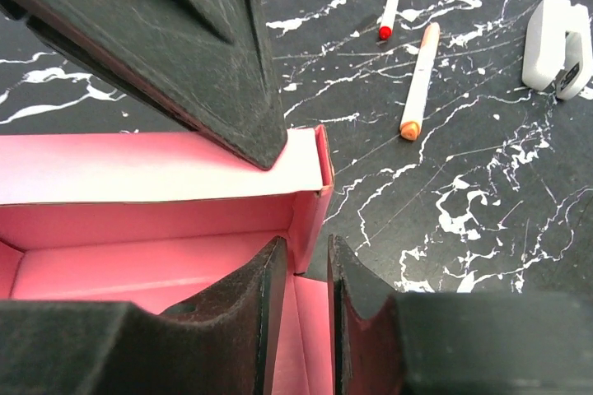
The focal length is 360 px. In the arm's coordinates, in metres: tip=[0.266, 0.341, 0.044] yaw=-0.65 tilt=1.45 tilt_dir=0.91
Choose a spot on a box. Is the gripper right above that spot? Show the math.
Box: at (59, 201)
Going straight down, the gripper lands at: (304, 243)
Offset right in the picture ≈ -0.069 m
Offset up in the picture ≈ -0.015 m (measured parallel to the ground, though from here the point appears above the landing spot)
Picture right, in the arm's axes = (cos(yaw), sin(yaw)) = (cos(-0.65), sin(-0.65)) = (0.796, -0.605)
Picture up, in the arm's axes = (-sin(yaw), cos(yaw)) = (0.605, 0.796)
Move = offset right * picture right + offset up * picture up = -0.069 * (0.796, -0.605) + (-0.015) * (0.605, 0.796) = (-0.064, 0.030) m
New position = tip + move = (0.266, 0.341) + (-0.064, 0.030) = (0.202, 0.371) m
Distance to move = sqrt((-0.064)^2 + 0.030^2) = 0.071 m
Lined up (within 0.02 m)? 0.071 >= 0.02, so no
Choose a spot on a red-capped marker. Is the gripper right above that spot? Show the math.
Red-capped marker: at (389, 30)
Going straight down, the gripper lands at: (304, 243)
Offset right in the picture ≈ 0.063 m
Offset up in the picture ≈ 0.193 m
Picture right, in the arm's axes = (cos(yaw), sin(yaw)) = (cos(-0.65), sin(-0.65)) = (0.796, -0.605)
Picture up, in the arm's axes = (-sin(yaw), cos(yaw)) = (0.605, 0.796)
Move = offset right * picture right + offset up * picture up = 0.063 * (0.796, -0.605) + 0.193 * (0.605, 0.796) = (0.167, 0.116) m
New position = tip + move = (0.266, 0.341) + (0.167, 0.116) = (0.433, 0.457) m
Distance to move = sqrt(0.167^2 + 0.116^2) = 0.203 m
Lined up (within 0.02 m)? 0.203 >= 0.02, so no
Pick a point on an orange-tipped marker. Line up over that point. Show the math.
Orange-tipped marker: at (413, 111)
Going straight down, the gripper lands at: (304, 243)
Offset right in the picture ≈ 0.070 m
Offset up in the picture ≈ 0.106 m
Picture right, in the arm's axes = (cos(yaw), sin(yaw)) = (cos(-0.65), sin(-0.65)) = (0.796, -0.605)
Picture up, in the arm's axes = (-sin(yaw), cos(yaw)) = (0.605, 0.796)
Move = offset right * picture right + offset up * picture up = 0.070 * (0.796, -0.605) + 0.106 * (0.605, 0.796) = (0.120, 0.042) m
New position = tip + move = (0.266, 0.341) + (0.120, 0.042) = (0.386, 0.383) m
Distance to move = sqrt(0.120^2 + 0.042^2) = 0.127 m
Already lined up (within 0.02 m)? 0.127 >= 0.02, so no
